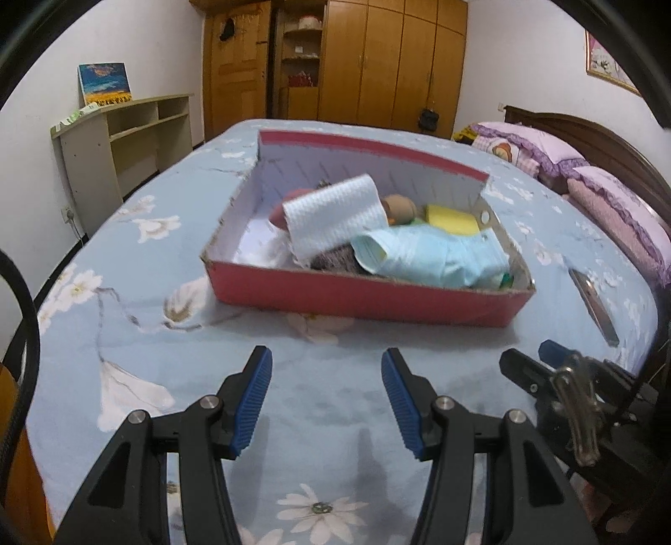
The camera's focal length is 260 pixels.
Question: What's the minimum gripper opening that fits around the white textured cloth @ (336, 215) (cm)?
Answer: 4.7cm

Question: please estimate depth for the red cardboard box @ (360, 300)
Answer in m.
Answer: 0.179m

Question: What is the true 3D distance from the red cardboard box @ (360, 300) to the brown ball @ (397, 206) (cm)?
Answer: 12.6cm

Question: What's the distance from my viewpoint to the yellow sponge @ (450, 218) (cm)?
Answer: 26.7cm

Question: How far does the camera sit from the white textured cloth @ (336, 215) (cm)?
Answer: 18.8cm

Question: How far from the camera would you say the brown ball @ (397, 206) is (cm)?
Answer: 24.9cm

